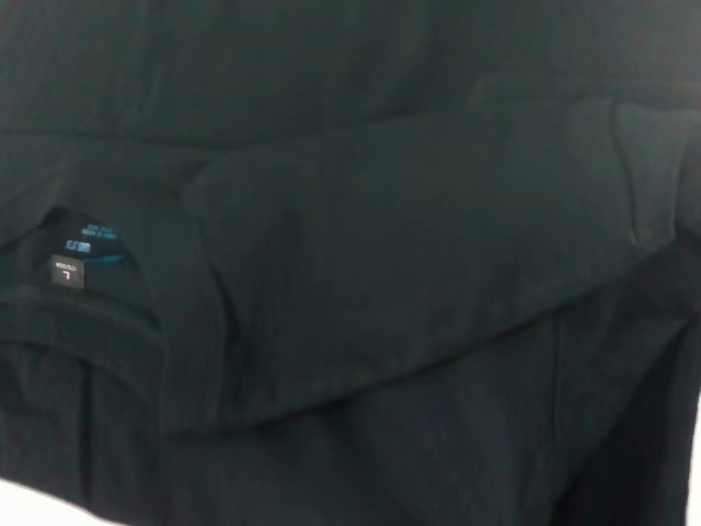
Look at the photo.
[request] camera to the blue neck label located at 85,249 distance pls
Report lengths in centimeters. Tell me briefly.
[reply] Approximately 31.5 cm.
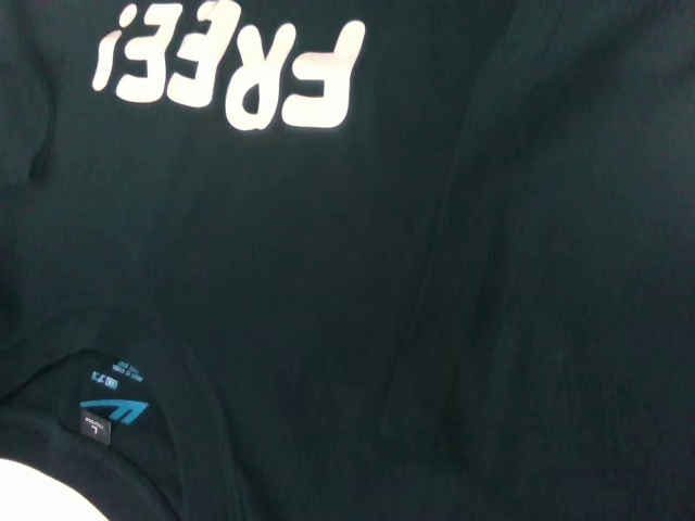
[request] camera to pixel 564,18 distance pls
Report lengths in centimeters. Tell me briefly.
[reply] Approximately 22.8 cm.
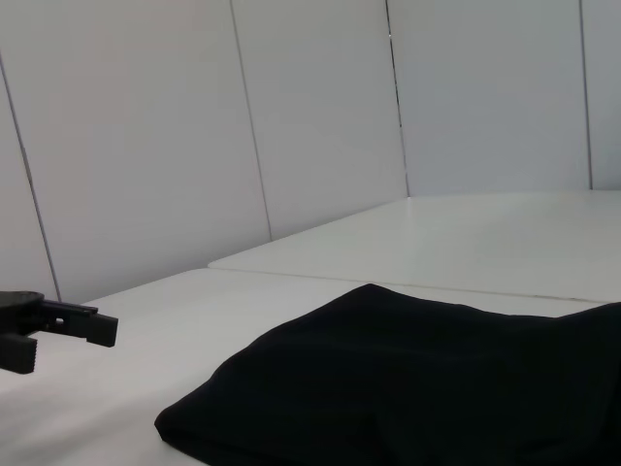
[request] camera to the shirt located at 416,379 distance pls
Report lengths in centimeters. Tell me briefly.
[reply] Approximately 41.5 cm.
